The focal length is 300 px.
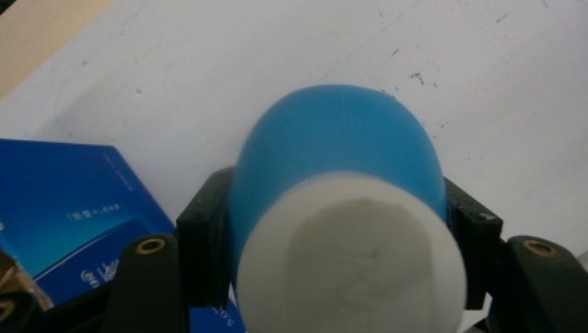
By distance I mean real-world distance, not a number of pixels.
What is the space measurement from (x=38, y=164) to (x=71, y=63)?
0.160 metres

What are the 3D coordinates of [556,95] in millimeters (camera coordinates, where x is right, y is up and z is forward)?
(257, 69, 290)

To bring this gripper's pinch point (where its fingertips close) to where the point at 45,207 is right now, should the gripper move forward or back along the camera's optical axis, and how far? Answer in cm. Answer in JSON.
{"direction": "forward", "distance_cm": 9.0}

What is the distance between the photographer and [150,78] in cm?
31.8

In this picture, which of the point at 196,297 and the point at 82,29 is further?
the point at 82,29

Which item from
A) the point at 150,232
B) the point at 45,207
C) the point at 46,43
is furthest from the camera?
the point at 46,43

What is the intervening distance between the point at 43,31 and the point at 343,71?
33.1cm

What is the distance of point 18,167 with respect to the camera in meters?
0.206

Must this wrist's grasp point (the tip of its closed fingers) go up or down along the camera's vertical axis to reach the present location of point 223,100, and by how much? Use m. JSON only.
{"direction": "up", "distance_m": 0.075}

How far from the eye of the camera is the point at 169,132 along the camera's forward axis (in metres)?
0.320

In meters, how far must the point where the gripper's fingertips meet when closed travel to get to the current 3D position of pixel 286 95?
0.212

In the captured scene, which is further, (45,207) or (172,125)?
(172,125)

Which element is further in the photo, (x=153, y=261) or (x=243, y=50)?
(x=243, y=50)

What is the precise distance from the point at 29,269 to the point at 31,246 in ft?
0.053

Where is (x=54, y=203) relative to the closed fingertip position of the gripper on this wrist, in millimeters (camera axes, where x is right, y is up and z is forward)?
(-179, -20, 98)

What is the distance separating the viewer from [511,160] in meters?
0.296

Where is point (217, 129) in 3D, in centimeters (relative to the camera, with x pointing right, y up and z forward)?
(-8.0, 3.8, 31.6)

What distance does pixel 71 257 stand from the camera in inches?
7.63

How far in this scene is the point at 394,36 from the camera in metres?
0.298

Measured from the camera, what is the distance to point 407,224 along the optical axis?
0.192 feet

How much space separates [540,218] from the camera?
0.976 ft

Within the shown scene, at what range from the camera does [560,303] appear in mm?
54

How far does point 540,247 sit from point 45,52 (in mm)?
446

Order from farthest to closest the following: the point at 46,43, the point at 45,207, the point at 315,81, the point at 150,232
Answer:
1. the point at 46,43
2. the point at 315,81
3. the point at 150,232
4. the point at 45,207

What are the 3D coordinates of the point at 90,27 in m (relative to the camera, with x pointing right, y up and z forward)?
(-0.218, 0.150, 0.321)

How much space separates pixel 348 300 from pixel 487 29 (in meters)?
0.335

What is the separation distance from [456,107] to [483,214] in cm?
25.8
